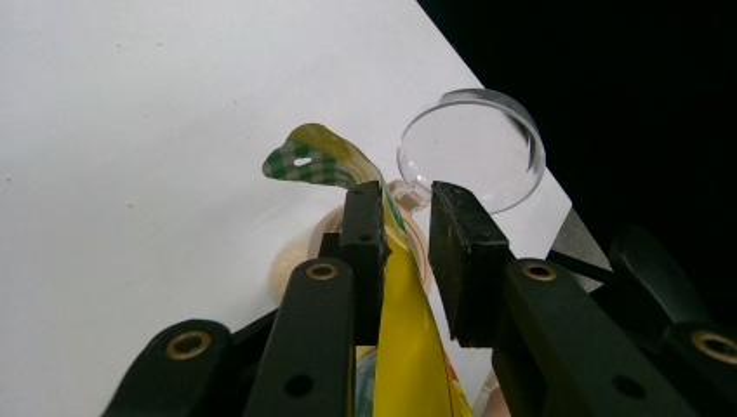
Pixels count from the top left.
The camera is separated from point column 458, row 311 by 8.4 cm.
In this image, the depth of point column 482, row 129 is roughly 19.8 cm.
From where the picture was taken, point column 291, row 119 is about 33.3 cm away.
